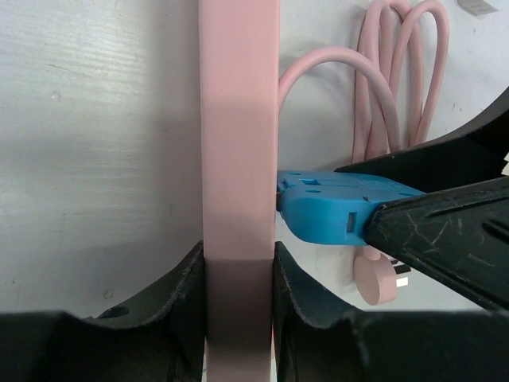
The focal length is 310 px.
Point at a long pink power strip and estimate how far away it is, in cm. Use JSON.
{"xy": [239, 29], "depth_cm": 9.9}
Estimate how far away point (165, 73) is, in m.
0.131
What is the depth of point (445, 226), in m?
0.098
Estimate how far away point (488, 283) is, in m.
0.099
